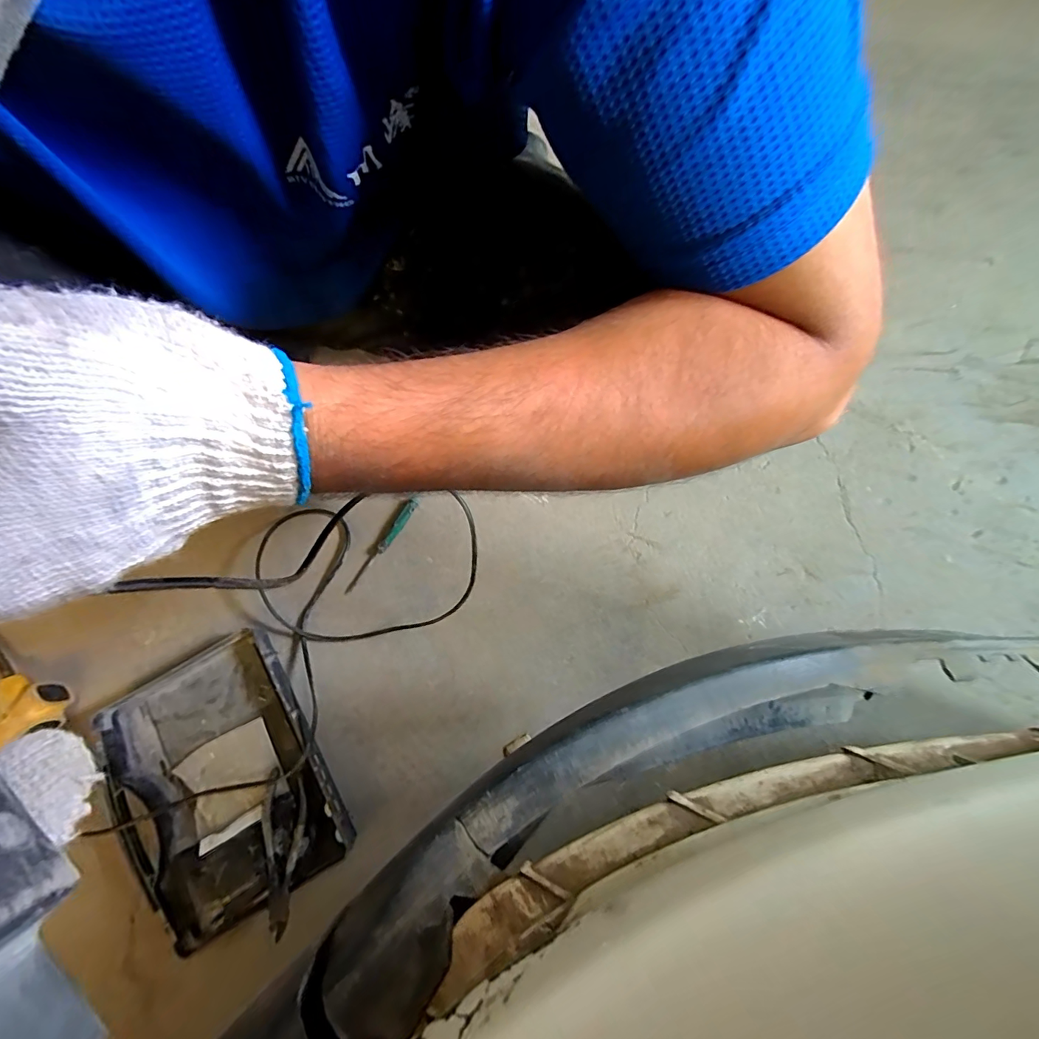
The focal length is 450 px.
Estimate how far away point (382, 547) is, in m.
0.57
